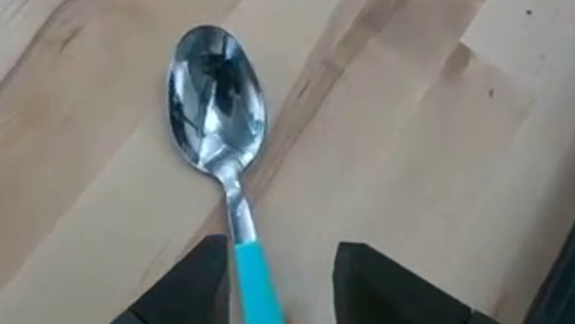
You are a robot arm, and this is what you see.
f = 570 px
### From the camera, how far is the spot at pixel (475, 301)? I need it in m. Answer in JSON.
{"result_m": 0.238}

### From the camera, how far is the spot at pixel (268, 275)? I need it in m. Answer in JSON.
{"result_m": 0.216}

### From the camera, how far is the spot at pixel (27, 197)? I need it in m. Answer in JSON.
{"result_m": 0.207}

### From the camera, how far is the spot at pixel (370, 9)? I need it in m. Answer in JSON.
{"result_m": 0.261}

### From the camera, how far is the spot at pixel (322, 107)? I need it in m. Answer in JSON.
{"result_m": 0.244}

### From the camera, how far is the spot at pixel (393, 68)? I need it in m. Answer in JSON.
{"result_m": 0.256}

### I want to know how far the spot at pixel (158, 238) is from the camera. I need it in m. Answer in JSON.
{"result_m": 0.215}

### Please estimate how far the spot at pixel (393, 68) lies from the spot at pixel (322, 107). I need it in m. Answer in JSON.
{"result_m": 0.038}

